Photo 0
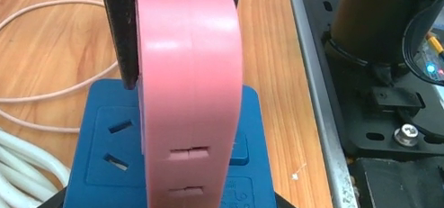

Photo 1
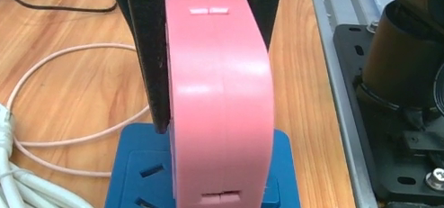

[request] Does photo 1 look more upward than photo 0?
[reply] Yes
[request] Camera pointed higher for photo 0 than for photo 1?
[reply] No
